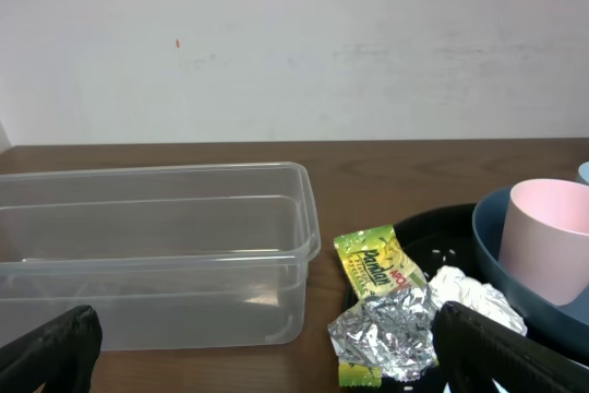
The pink cup near [556, 247], left or right of the fingertips, and how much? Report lengths in inches. Count right as positive.
8.0
Tell me whether the jaws would still fall short of the pink cup near [556, 247] once pushed 2.6 inches along their axis. (Y/N)
Y
The snack wrapper near [382, 272] on the left side of the tool? (Y/N)
N
how far till the fingertips are even with the snack wrapper near [382, 272]
Report lengths in inches.
6.5
